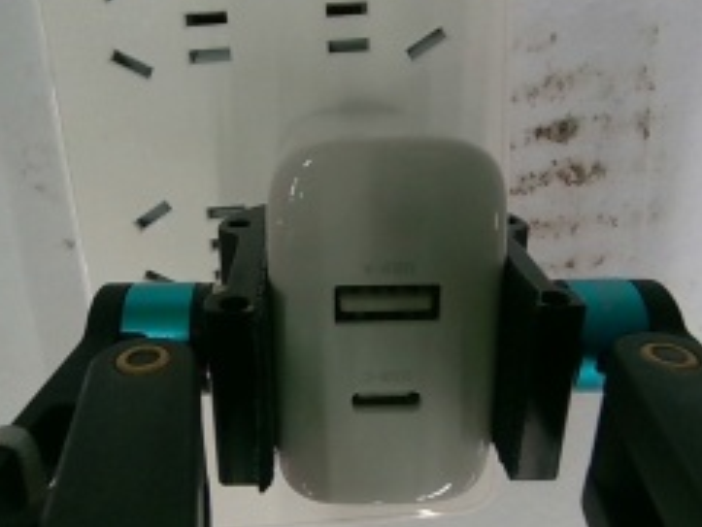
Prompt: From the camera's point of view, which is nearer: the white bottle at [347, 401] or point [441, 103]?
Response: The camera can't see the white bottle from here.

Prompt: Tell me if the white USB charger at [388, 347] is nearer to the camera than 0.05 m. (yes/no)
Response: No.

